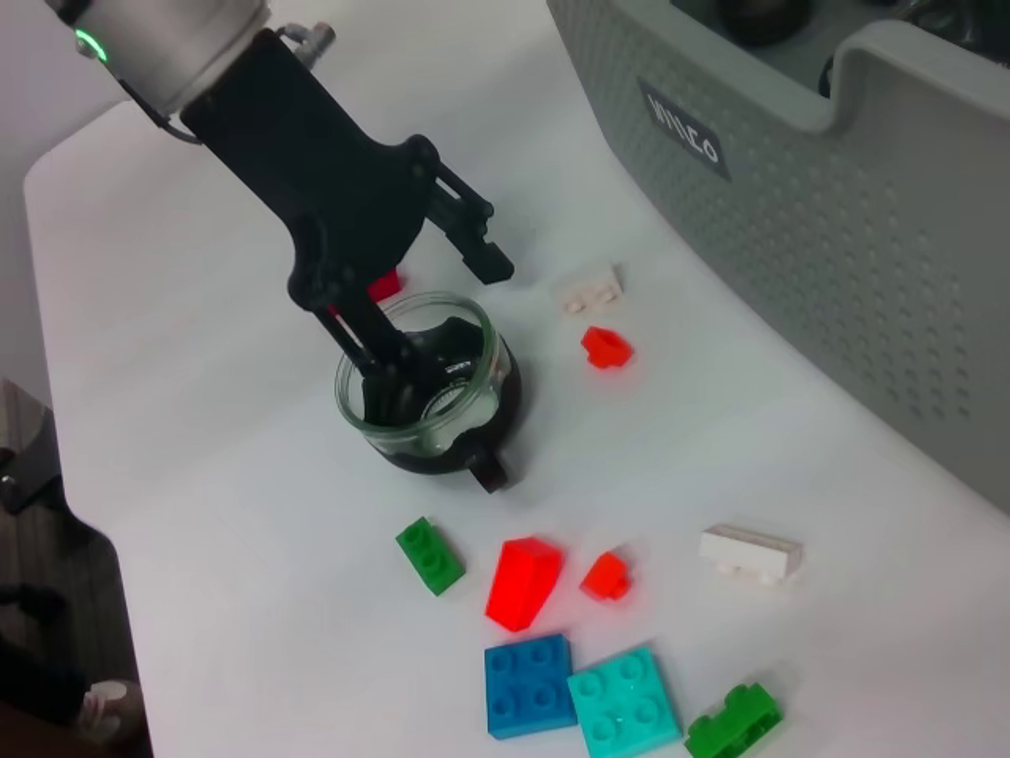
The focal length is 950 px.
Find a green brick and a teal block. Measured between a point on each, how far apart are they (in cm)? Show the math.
Green brick: at (422, 544), depth ≈ 40.3 cm
Teal block: at (619, 695), depth ≈ 33.3 cm
Offset across the image ≈ 8.6 cm
Depth offset = 40.3 - 33.3 = 7.0 cm
Total distance = sqrt(offset across the image^2 + depth offset^2) = sqrt(8.6^2 + 7.0^2) = 11.1 cm
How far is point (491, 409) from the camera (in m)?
0.405
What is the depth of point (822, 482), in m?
0.358
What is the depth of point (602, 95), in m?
0.435
